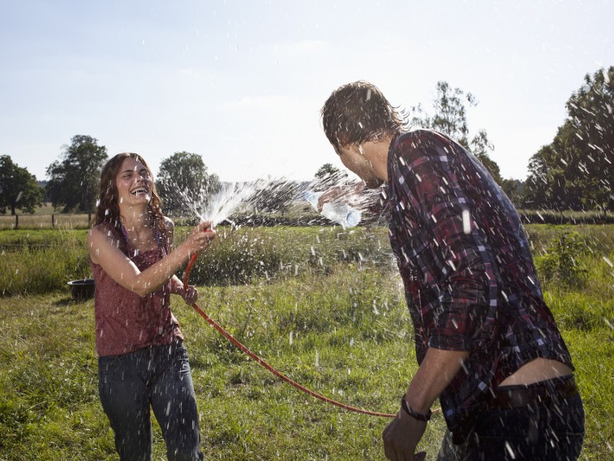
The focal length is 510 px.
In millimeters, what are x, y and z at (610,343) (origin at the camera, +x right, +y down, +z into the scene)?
(3809, 1421, 6494)

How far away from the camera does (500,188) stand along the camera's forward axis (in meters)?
1.67

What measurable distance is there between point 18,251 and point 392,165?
14220 mm

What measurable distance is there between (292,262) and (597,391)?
8.26 meters

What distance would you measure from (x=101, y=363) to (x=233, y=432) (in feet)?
7.24

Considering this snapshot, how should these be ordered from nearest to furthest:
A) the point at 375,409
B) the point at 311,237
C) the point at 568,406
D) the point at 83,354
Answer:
1. the point at 568,406
2. the point at 375,409
3. the point at 83,354
4. the point at 311,237

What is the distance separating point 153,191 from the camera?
3.37 metres

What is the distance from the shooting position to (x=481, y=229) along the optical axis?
147 centimetres

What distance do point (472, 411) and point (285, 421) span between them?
357 centimetres

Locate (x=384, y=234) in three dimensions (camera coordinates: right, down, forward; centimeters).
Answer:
(250, 14, 1645)

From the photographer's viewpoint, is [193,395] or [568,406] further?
[193,395]

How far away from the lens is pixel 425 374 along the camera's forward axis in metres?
1.45

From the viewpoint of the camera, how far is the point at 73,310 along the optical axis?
31.5 feet

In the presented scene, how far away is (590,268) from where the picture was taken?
34.3 ft

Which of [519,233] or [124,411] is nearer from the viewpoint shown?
[519,233]

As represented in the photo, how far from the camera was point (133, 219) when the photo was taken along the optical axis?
311cm

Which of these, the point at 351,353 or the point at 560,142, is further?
the point at 560,142

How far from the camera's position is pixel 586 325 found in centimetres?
729

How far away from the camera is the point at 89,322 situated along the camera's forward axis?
8571 mm

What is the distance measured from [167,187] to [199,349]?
20575mm

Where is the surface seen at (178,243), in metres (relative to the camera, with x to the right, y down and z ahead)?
(-3.46, 0.34, 13.59)

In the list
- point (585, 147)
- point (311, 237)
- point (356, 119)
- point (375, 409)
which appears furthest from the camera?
point (585, 147)

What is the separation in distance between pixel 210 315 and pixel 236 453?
4.19 m
